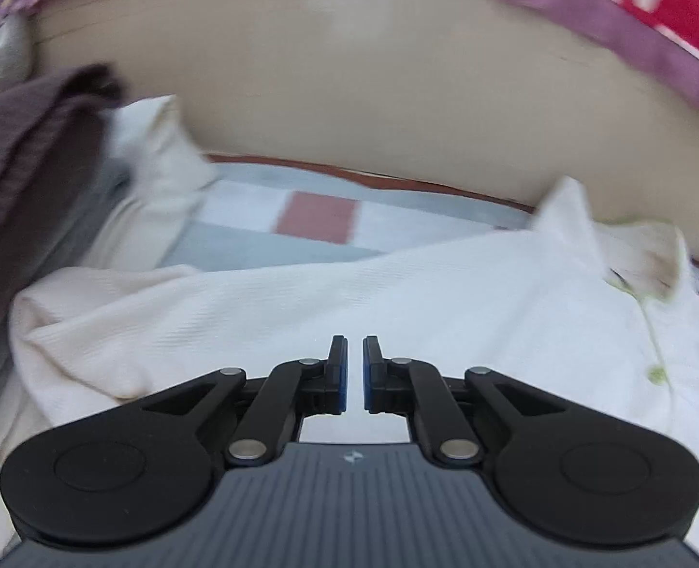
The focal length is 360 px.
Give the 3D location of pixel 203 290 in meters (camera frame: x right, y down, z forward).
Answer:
(-0.109, 0.005, 0.256)

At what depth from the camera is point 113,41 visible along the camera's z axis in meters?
0.291

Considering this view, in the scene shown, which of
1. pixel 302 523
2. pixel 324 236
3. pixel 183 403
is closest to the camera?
pixel 302 523

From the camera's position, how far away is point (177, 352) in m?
0.222

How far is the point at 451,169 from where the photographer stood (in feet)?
1.276

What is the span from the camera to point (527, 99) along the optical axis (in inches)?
11.75

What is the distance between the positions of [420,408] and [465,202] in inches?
13.15

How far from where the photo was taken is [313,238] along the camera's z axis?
31.0 cm

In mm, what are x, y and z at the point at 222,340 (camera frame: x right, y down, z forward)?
(-85, 38, 232)

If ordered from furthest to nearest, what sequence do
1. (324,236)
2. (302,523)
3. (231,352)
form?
(324,236)
(231,352)
(302,523)

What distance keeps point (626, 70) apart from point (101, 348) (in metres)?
0.509

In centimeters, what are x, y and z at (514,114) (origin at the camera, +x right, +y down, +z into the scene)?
(16.9, -17.3, 31.5)

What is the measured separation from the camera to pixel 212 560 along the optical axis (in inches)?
1.45

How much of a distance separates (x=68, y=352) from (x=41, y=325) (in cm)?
3.4

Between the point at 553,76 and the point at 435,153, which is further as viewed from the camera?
the point at 435,153

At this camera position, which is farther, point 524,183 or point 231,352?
point 524,183

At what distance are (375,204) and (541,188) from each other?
0.623 feet

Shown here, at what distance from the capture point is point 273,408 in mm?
80

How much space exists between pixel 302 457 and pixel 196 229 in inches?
11.48

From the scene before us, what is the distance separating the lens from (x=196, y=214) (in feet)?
1.065

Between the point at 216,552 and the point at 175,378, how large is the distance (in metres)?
0.196

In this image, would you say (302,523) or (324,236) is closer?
(302,523)

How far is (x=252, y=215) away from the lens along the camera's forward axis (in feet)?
1.067
